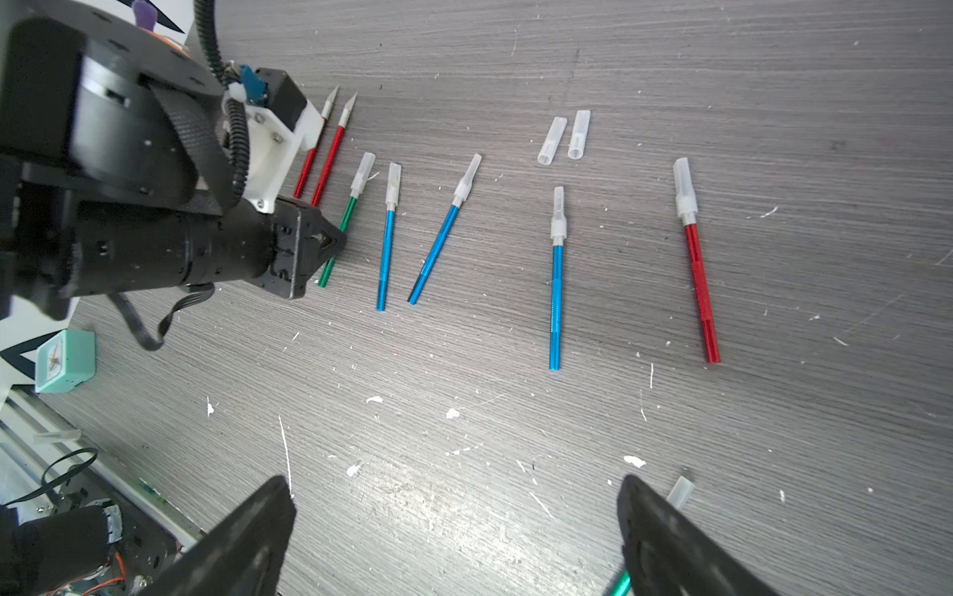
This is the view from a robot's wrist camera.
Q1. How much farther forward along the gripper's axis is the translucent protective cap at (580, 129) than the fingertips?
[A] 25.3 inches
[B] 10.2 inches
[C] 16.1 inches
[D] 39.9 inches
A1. B

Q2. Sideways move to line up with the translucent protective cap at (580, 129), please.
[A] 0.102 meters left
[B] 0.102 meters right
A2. B

